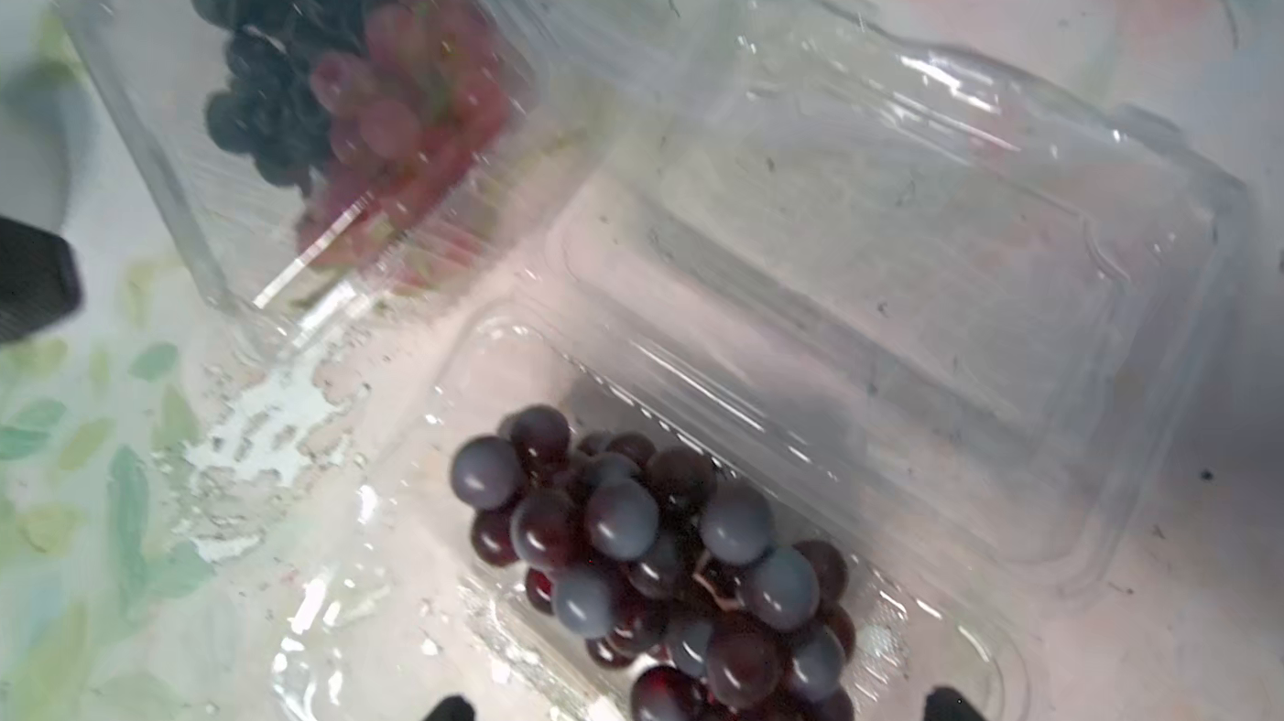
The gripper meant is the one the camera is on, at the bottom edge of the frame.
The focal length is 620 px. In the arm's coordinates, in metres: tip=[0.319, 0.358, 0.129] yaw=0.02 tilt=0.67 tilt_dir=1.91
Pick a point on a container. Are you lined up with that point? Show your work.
Container: at (886, 275)
Spot straight below the gripper: (741, 621)
Error right in the picture ≈ 0.042 m
Error up in the picture ≈ 0.094 m
Picture right, in the arm's axes = (cos(yaw), sin(yaw)) = (cos(0.02), sin(0.02)) = (1.000, 0.020)
Picture up, in the arm's axes = (-sin(yaw), cos(yaw)) = (-0.020, 1.000)
Move = error right * picture right + error up * picture up = 0.042 * (1.000, 0.020) + 0.094 * (-0.020, 1.000) = (0.040, 0.095) m
Goal = tip + move = (0.319, 0.358) + (0.040, 0.095) = (0.359, 0.453) m
Length of the move = sqrt(0.040^2 + 0.095^2) = 0.103 m
Lined up (within 0.02 m)? 0.103 >= 0.02, so no
